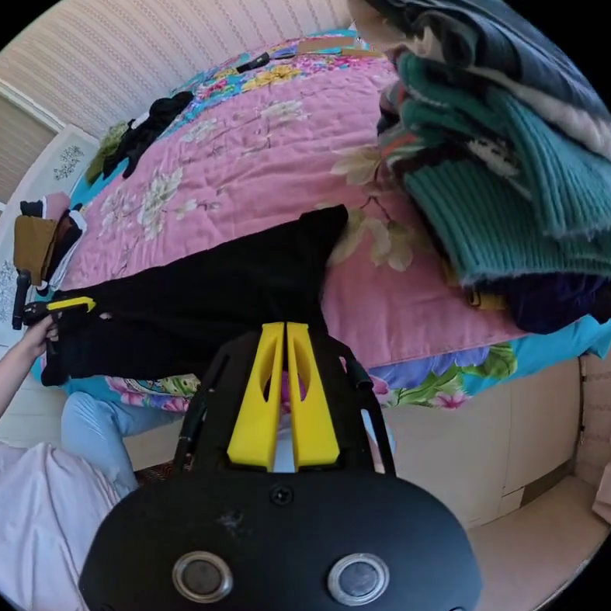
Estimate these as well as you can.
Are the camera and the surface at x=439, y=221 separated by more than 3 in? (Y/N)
Y
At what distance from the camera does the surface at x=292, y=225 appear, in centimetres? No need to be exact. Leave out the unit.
28
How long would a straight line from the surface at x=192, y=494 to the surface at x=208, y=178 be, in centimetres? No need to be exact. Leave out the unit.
51
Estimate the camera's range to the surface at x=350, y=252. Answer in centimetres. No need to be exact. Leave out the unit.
26
